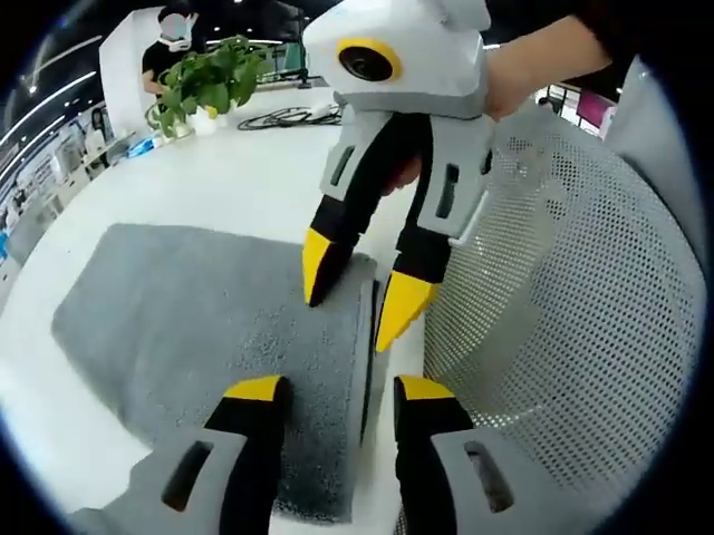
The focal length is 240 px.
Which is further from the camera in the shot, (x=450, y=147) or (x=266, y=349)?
(x=266, y=349)

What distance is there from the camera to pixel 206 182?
0.294 metres

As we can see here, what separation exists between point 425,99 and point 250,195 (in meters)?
0.239

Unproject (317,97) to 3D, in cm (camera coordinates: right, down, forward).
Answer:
(-14.1, -78.3, 84.5)

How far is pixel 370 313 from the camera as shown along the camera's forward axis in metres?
0.157

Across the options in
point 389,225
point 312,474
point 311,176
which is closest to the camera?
point 312,474

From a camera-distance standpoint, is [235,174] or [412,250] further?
[235,174]

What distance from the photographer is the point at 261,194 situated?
0.264 meters

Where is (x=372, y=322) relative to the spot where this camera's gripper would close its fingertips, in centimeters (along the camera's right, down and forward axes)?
(1.8, -1.7, 2.9)

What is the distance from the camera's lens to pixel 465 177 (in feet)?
0.296

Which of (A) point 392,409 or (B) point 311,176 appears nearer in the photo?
(A) point 392,409

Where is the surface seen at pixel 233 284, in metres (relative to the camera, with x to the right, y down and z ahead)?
(-0.084, 0.009, 0.159)

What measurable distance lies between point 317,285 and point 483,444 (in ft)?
0.408

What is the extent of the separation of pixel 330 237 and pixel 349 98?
0.083 metres

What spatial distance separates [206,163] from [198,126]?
0.362 m

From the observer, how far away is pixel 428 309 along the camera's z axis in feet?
0.552

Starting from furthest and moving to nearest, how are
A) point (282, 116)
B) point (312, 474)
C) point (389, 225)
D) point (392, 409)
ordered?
1. point (282, 116)
2. point (389, 225)
3. point (392, 409)
4. point (312, 474)

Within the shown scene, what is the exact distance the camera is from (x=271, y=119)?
53.5 cm

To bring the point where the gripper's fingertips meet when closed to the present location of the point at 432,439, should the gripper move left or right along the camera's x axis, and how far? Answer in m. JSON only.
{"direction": "right", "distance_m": 0.028}

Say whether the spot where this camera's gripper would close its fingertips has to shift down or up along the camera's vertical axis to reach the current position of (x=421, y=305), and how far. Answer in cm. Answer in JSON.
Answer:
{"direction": "up", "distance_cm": 3.5}

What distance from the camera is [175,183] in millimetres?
305

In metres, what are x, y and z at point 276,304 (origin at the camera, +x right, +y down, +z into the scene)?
(-0.049, 0.022, 0.153)

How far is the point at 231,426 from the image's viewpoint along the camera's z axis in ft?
0.194

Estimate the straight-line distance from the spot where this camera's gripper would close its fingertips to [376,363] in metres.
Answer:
0.026

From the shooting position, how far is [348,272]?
0.177 m

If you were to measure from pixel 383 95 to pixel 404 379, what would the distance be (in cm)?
13.8
